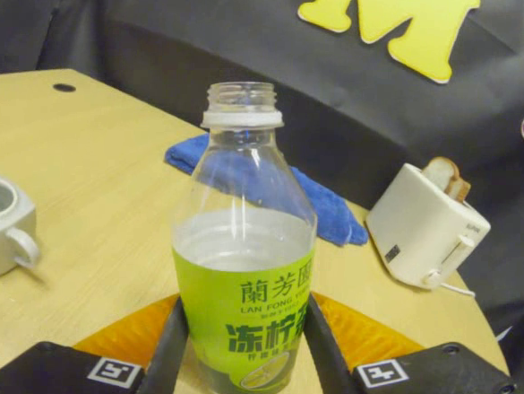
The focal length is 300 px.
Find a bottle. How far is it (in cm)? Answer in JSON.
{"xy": [245, 215], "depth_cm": 10.8}
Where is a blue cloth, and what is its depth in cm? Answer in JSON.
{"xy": [341, 229], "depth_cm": 44.2}
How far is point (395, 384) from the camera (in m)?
0.056
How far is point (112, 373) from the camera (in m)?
0.065
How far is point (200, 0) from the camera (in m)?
0.564
